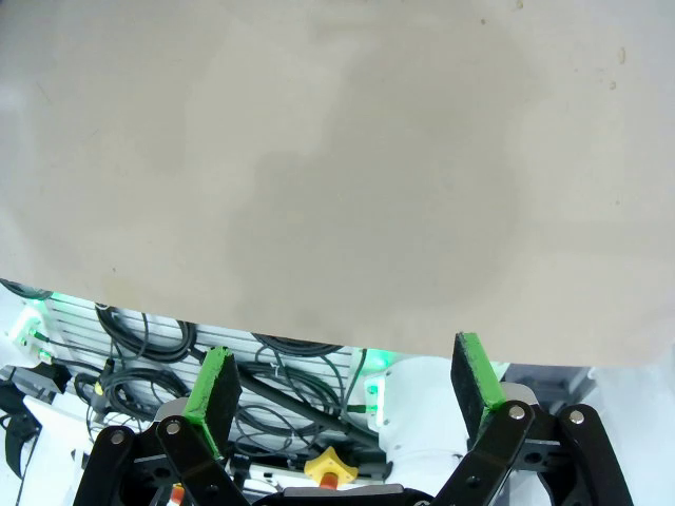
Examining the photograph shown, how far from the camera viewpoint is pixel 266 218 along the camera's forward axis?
0.884ft

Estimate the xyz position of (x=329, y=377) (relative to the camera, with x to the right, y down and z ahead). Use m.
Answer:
(-0.014, 0.187, 0.605)

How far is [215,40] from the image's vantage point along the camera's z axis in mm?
197

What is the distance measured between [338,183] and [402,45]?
0.323ft

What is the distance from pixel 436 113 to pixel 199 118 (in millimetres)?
151

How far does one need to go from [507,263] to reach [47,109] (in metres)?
0.38

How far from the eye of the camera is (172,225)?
0.922ft

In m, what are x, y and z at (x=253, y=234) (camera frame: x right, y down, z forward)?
(-0.063, -0.021, 0.279)

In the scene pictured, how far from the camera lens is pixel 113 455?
0.08m

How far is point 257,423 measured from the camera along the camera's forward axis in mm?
706

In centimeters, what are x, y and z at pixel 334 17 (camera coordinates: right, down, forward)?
(-0.2, -13.9, 18.5)

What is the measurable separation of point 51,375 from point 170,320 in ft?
1.39

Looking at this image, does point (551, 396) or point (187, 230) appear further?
point (551, 396)

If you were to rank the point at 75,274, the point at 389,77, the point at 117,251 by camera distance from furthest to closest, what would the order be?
the point at 75,274 > the point at 117,251 > the point at 389,77

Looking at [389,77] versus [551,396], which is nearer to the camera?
[389,77]

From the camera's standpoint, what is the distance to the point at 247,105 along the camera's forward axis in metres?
0.22

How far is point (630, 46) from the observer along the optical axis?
163mm

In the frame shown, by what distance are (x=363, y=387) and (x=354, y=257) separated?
1.207 feet

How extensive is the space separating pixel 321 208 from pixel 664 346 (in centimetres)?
40.7

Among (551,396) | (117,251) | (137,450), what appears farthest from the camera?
(551,396)

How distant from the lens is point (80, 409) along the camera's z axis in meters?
0.81

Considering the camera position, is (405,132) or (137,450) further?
(405,132)

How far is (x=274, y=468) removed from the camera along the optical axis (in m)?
0.73
